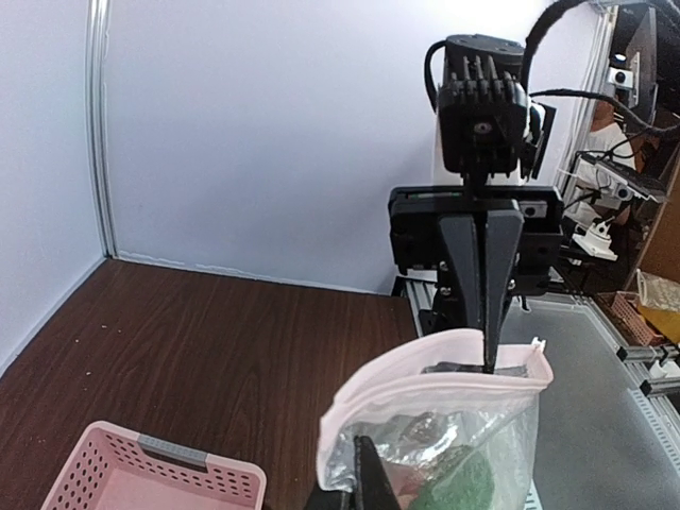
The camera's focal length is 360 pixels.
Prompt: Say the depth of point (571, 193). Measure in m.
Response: 0.671 m or so.

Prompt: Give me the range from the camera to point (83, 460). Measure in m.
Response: Somewhere near 0.271 m.

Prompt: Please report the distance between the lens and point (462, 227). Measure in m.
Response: The camera is 0.172 m from point (462, 227).

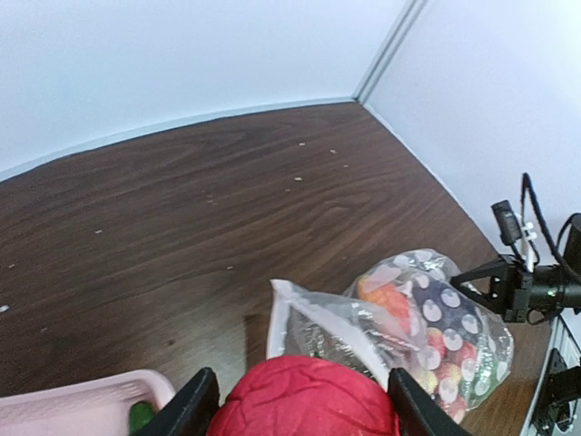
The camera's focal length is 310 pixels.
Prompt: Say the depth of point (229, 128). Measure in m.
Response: 0.460 m or so.

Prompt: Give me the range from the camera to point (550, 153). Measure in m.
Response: Somewhere near 0.446 m.

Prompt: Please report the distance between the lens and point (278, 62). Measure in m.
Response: The camera is 0.478 m from point (278, 62).

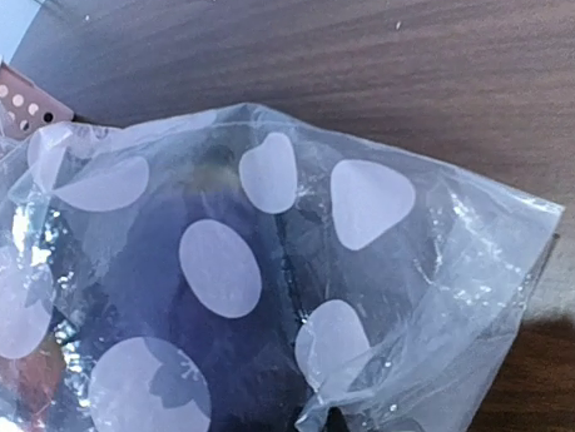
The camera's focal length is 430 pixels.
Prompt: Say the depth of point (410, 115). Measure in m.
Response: 0.147 m or so.

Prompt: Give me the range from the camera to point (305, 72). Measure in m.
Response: Somewhere near 0.184 m.

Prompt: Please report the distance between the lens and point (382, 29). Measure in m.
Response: The camera is 0.167 m from point (382, 29).

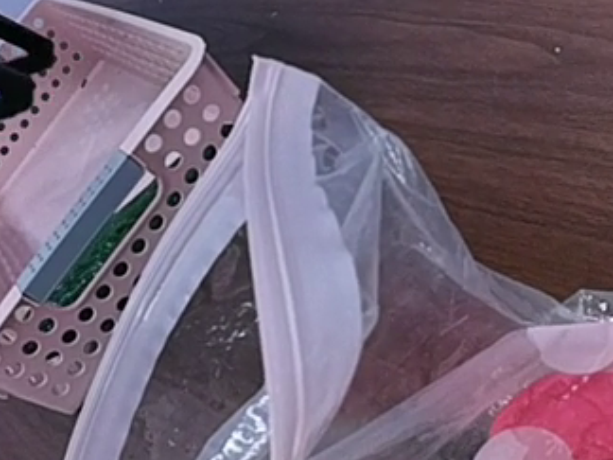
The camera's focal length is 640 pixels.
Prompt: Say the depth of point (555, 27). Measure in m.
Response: 0.284 m or so.

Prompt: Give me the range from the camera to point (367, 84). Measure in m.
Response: Somewhere near 0.335 m.

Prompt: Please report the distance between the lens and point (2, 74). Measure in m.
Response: The camera is 0.250 m from point (2, 74).

